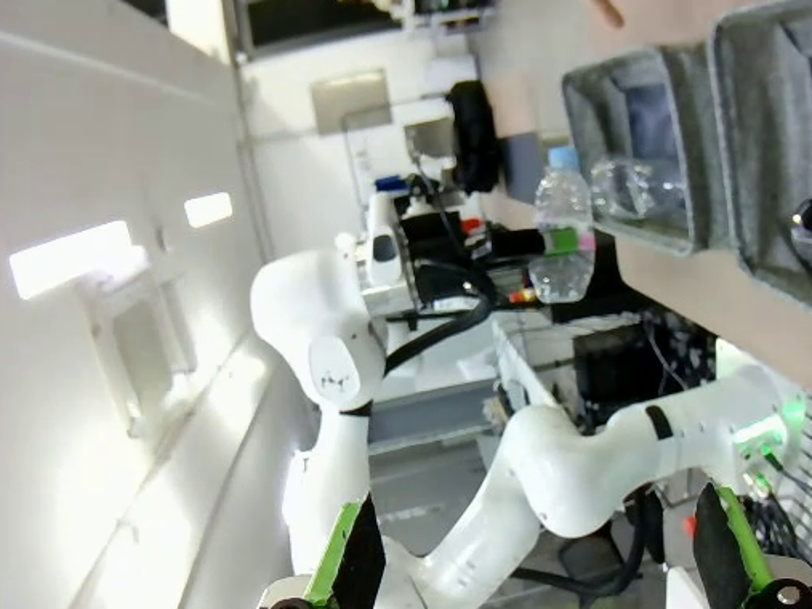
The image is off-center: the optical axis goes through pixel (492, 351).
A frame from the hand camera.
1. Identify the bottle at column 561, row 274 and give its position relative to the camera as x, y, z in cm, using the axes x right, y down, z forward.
(7.6, -8.1, 61.5)
